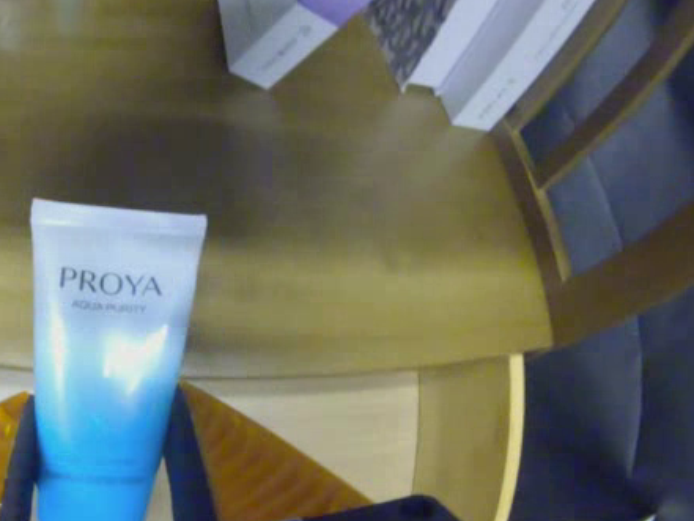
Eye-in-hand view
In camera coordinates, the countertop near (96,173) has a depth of 8.0 in.
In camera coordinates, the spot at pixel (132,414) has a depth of 4.6 in.
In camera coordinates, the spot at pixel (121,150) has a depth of 8.4 in.
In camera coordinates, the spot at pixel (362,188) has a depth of 10.3 in.
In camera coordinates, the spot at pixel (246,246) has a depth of 8.7 in.
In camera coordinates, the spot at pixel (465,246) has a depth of 10.9 in.
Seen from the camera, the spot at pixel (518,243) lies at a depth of 11.7 in.
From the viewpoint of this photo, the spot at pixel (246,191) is 9.1 in away.
